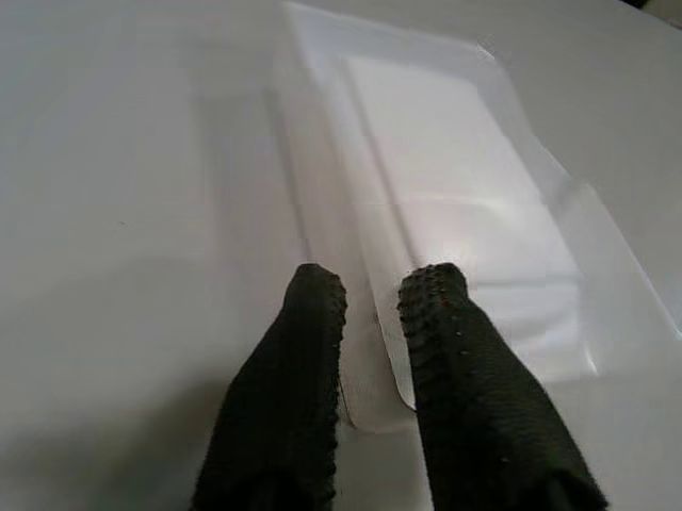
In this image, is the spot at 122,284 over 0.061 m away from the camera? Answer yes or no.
Yes
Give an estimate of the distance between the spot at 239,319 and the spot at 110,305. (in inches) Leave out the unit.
1.3
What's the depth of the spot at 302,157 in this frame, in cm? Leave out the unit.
15.8
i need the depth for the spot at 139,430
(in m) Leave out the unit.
0.097
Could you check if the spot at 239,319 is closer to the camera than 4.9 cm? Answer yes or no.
No
